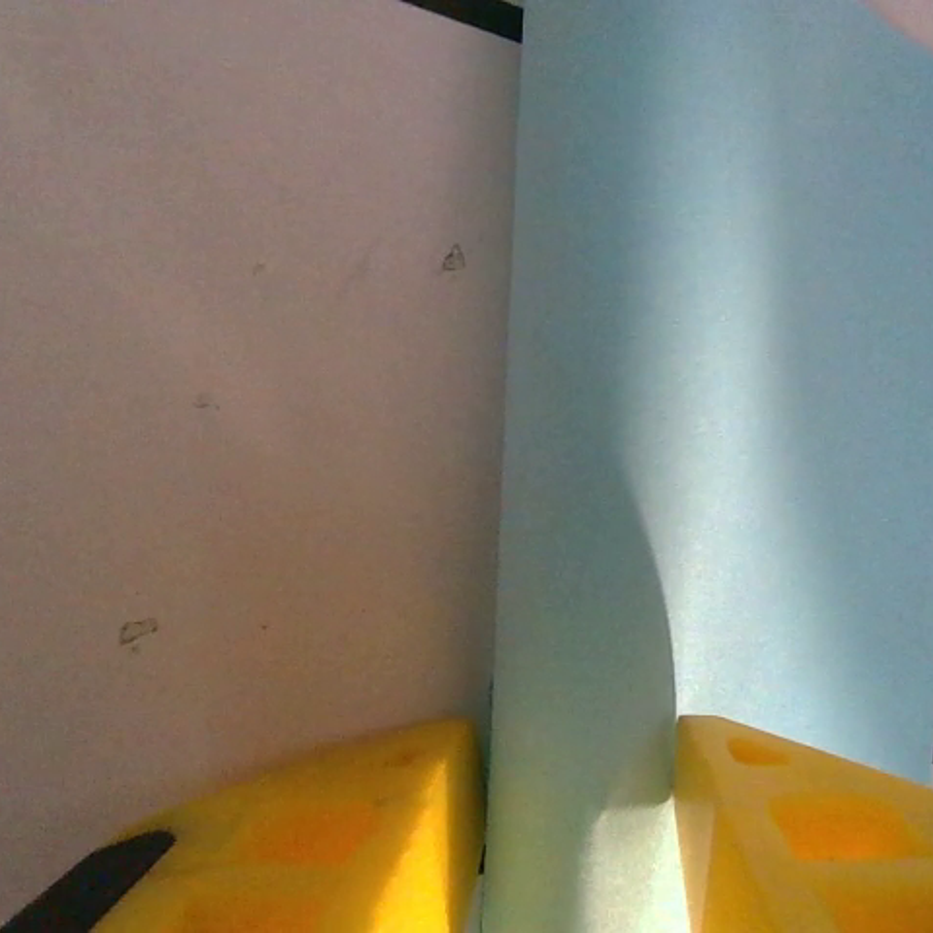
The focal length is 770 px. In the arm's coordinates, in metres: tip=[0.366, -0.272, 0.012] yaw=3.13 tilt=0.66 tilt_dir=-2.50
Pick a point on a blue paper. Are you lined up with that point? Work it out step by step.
Blue paper: at (753, 189)
Going straight down, the gripper lands at: (568, 750)
Offset right in the picture ≈ 0.028 m
Offset up in the picture ≈ 0.071 m
Picture right, in the arm's axes = (cos(yaw), sin(yaw)) = (cos(3.13), sin(3.13)) = (-1.000, 0.012)
Picture up, in the arm's axes = (-sin(yaw), cos(yaw)) = (-0.012, -1.000)
Move = offset right × picture right + offset up × picture up = 0.028 × (-1.000, 0.012) + 0.071 × (-0.012, -1.000) = (-0.029, -0.071) m
Target = tip + move = (0.366, -0.272) + (-0.029, -0.071) = (0.337, -0.343) m
Length of the move = √((-0.029)² + (-0.071)²) = 0.077 m
Lined up (within 0.02 m)? 0.077 ≥ 0.02, so no
